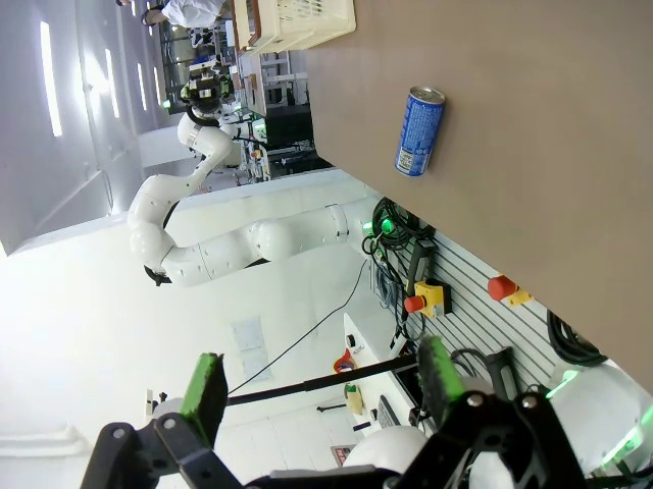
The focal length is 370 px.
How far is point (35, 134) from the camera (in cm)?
208.5
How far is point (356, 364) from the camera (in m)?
1.336
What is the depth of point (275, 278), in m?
2.118
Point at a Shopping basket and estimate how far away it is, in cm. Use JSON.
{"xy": [297, 20], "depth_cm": 60.8}
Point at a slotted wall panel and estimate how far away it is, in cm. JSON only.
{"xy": [480, 307], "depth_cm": 72.5}
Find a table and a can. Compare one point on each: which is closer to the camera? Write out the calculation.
Table: pixel (551, 122), depth ~ 31.1 cm
Can: pixel (418, 131), depth ~ 49.2 cm
Compare the depths: 31.1 < 49.2
Closer: table
